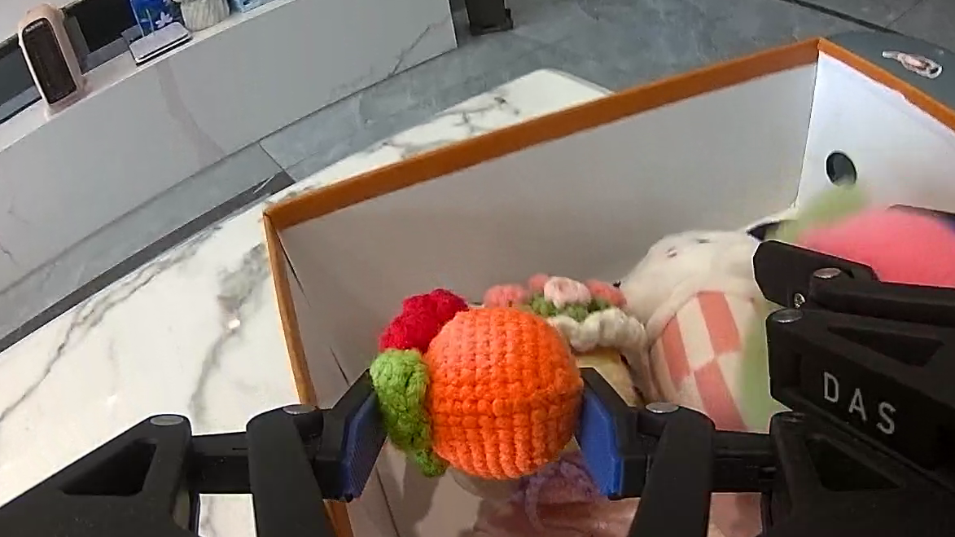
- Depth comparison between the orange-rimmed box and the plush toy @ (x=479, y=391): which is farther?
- The orange-rimmed box
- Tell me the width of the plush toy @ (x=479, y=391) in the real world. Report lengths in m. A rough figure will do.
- 0.04 meters
